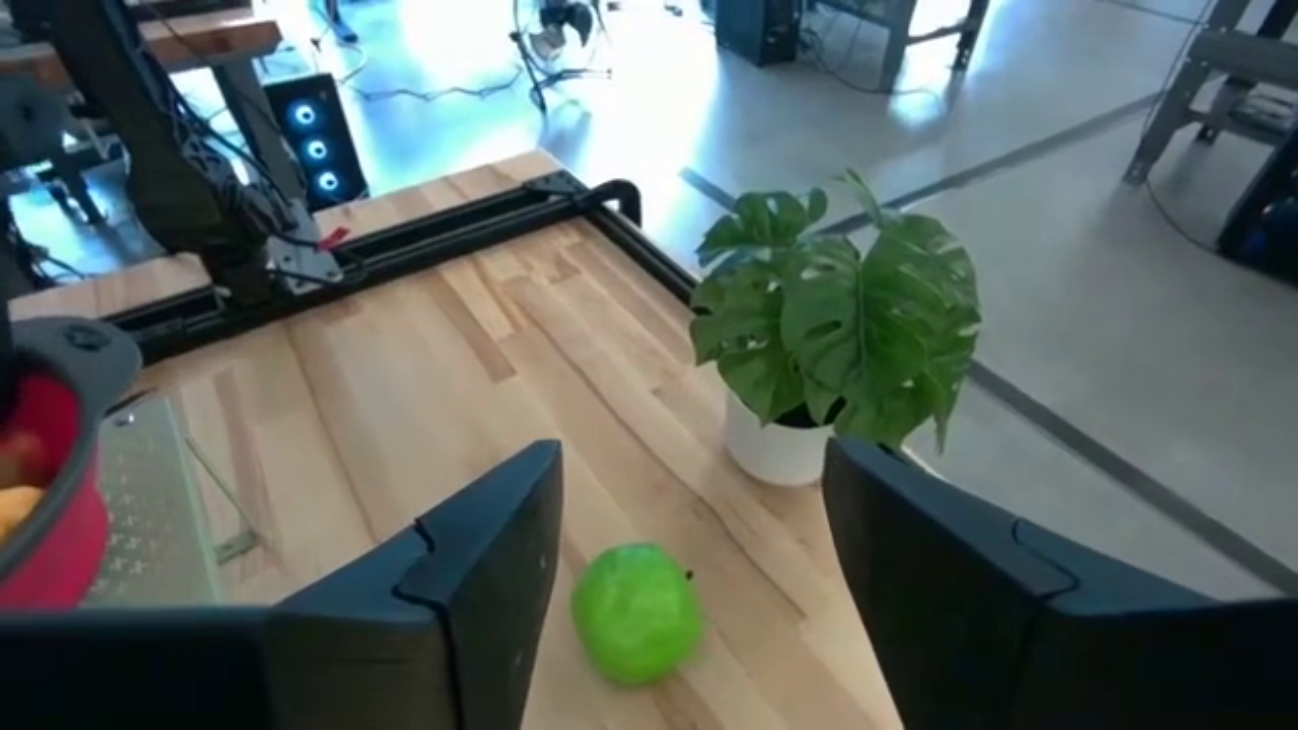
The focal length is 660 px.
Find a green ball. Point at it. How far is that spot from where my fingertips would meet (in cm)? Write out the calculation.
Where the fingertips would meet: pixel (709, 473), depth ≈ 10.9 cm
Green ball: pixel (637, 611), depth ≈ 36.9 cm
Ahead = object depth − fingertip depth = 36.9 − 10.9 = 26.0 cm
Right of the fingertips ≈ -1.4 cm
Down from the fingertips ≈ 12.2 cm
Straight-line distance = √(ahead² + right² + down²) = √(26.0² + (-1.4)² + 12.2²) = 28.8 cm
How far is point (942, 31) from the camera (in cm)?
319.3
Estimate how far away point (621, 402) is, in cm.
57.7
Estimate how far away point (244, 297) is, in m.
0.633
